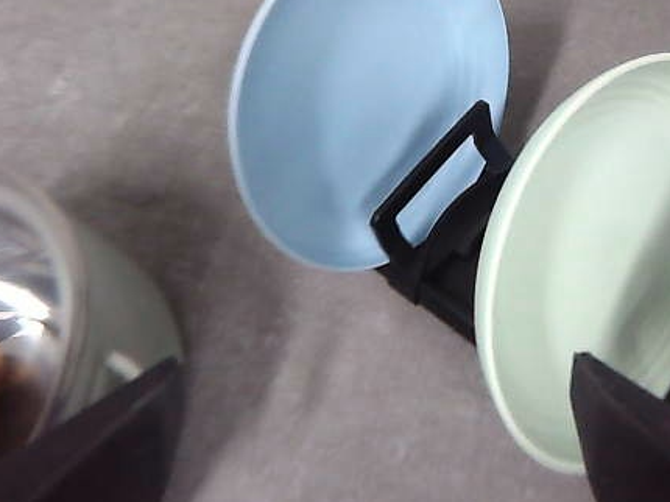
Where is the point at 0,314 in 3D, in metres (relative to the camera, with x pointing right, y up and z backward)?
(-0.213, -0.040, -0.471)

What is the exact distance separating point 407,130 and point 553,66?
0.151m

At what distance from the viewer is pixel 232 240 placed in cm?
51.2

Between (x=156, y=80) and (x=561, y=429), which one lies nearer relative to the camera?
(x=561, y=429)

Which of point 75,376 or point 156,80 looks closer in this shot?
point 75,376

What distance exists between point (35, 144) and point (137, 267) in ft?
0.671

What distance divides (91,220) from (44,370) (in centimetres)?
13.6

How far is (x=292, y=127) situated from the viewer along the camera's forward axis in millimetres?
392

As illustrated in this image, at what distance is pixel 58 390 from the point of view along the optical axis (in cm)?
33.1

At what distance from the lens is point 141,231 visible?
0.534m

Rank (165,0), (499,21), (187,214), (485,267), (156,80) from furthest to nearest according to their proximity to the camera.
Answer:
(165,0), (156,80), (187,214), (499,21), (485,267)

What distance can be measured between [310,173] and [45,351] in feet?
0.667

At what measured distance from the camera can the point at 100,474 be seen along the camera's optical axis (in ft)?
0.317

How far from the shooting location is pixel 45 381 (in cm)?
45.2

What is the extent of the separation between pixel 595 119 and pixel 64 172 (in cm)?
42.7

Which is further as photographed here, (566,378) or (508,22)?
(508,22)

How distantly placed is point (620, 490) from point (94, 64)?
61.6 cm

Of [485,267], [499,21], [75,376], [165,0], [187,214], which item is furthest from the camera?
[165,0]

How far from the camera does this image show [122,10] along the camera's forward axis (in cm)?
65.6

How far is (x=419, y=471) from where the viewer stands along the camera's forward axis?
0.411 metres

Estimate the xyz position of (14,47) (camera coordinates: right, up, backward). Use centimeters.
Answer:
(-29.5, 18.9, -66.4)

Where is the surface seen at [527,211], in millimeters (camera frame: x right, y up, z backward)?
(84, 17, -302)

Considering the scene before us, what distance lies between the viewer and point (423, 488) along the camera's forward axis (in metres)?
0.407
